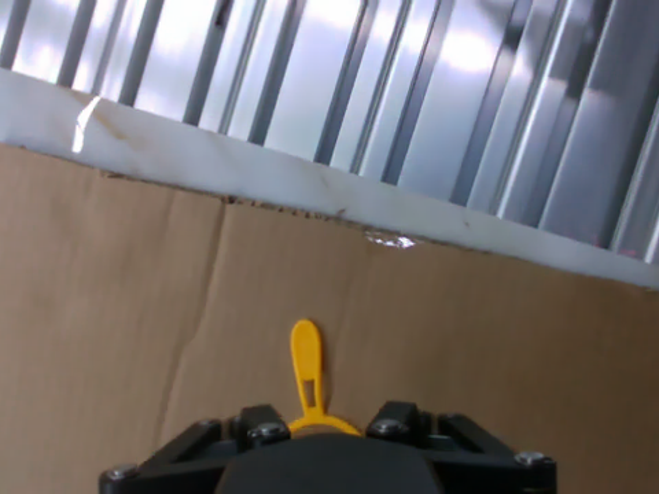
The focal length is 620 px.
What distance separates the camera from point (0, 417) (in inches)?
14.42

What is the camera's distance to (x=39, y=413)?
0.363m

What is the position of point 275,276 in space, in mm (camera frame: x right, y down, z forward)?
(-30, 16, 345)

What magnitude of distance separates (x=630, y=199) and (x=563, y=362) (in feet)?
0.308

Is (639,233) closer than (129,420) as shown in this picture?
Yes

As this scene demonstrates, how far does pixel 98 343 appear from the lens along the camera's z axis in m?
0.357

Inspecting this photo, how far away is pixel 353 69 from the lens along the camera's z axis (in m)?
0.347

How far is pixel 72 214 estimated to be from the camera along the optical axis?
1.170ft

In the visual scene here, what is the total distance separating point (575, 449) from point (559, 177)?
14.4cm

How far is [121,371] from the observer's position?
0.356 meters

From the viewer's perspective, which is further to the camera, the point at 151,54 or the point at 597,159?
the point at 151,54

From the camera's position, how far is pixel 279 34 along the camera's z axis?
0.351 m

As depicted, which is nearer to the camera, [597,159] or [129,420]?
[597,159]

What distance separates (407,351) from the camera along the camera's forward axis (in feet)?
1.104

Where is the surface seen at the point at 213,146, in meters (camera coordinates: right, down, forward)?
(-0.066, -0.058, 0.354)

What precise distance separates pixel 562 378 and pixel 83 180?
28.5 centimetres

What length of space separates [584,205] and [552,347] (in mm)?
78

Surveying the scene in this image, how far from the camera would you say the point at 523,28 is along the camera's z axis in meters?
0.335

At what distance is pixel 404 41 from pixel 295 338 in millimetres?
175

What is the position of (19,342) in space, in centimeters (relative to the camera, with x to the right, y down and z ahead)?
(-17.9, 5.5, 36.3)

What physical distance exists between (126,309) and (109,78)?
0.440ft
